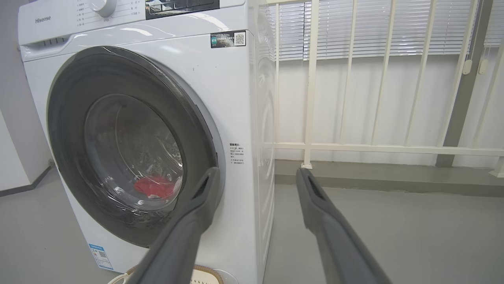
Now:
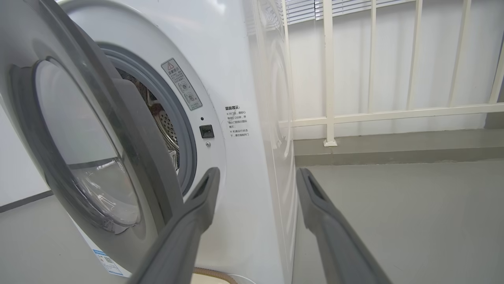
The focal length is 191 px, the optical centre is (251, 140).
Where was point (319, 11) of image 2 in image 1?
[307, 53]
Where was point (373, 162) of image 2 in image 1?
[341, 186]
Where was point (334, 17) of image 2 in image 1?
[318, 60]
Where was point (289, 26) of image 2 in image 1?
[280, 62]
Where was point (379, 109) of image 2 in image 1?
[349, 141]
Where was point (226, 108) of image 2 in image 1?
[230, 144]
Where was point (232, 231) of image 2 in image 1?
[221, 234]
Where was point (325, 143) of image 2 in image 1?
[302, 165]
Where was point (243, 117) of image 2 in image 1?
[241, 151]
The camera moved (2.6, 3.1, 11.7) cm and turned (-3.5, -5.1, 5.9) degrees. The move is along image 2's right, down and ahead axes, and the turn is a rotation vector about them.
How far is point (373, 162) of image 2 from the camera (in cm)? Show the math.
In image 1: (341, 186)
Lens distortion: small
Without the rotation = (341, 186) rotated by (3.5, 5.1, -5.9) degrees = (365, 165)
Shift in x = 365 − 373 = -8 px, too small to triangulate
Depth by eye ≈ 94.3 cm
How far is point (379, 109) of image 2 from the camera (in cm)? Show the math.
In image 1: (349, 141)
Lens distortion: small
Without the rotation = (349, 141) rotated by (3.5, 5.1, -5.9) degrees = (371, 118)
Shift in y = 118 − 109 = 9 px, too small to triangulate
Depth by eye ≈ 101.2 cm
